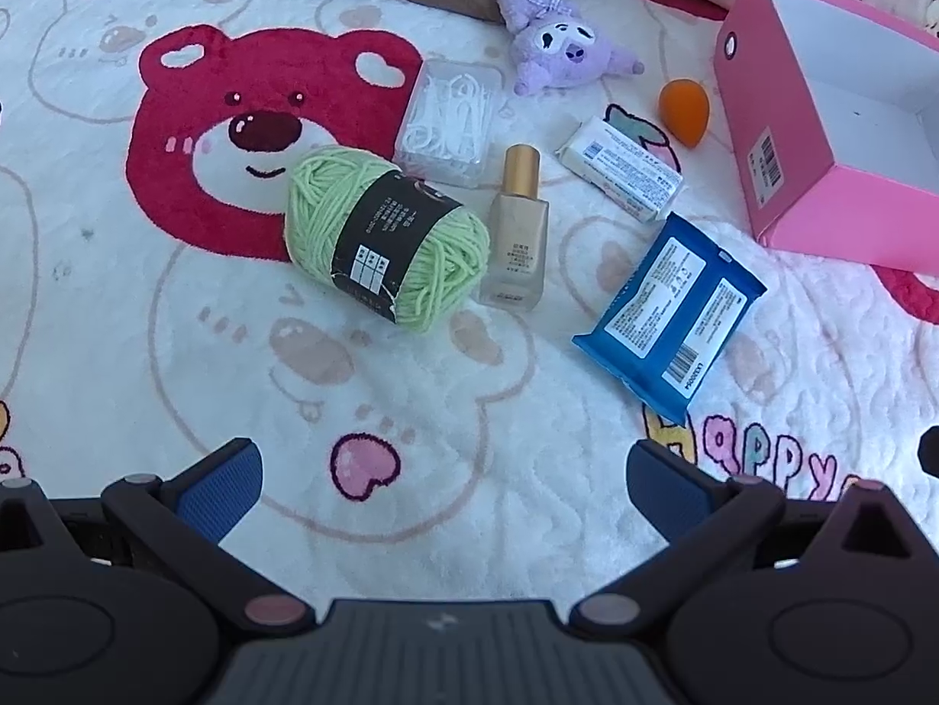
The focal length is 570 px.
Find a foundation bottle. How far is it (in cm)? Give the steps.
Pixel: (516, 230)
Edge pixels: (490, 222), (547, 229)
Apparent span = √((547 − 490)² + (229 − 222)²) = 57 px
Physical span ≈ 3.5 cm
Distance = focal length × physical span / apparent span = 570 × 3.5 / 57 = 35.0 cm
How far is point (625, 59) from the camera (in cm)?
39.5
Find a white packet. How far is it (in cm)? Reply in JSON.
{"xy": [621, 168], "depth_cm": 36.7}
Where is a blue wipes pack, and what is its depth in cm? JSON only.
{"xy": [671, 306], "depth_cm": 33.2}
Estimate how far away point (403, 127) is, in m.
0.365
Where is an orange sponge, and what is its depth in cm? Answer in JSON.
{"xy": [683, 106], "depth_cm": 38.2}
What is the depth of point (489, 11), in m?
0.424
